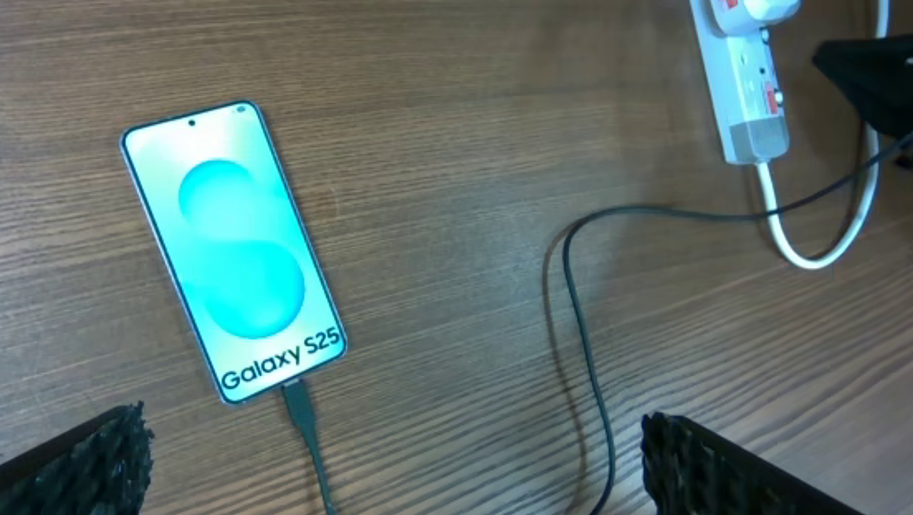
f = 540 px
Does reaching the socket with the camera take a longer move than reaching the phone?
Yes.
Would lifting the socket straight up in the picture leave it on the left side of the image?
No.
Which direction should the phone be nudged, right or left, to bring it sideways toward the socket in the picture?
Right.
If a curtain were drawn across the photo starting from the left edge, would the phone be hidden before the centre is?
Yes.
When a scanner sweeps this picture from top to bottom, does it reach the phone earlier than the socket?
No.
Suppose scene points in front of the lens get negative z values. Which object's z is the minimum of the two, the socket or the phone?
The socket.
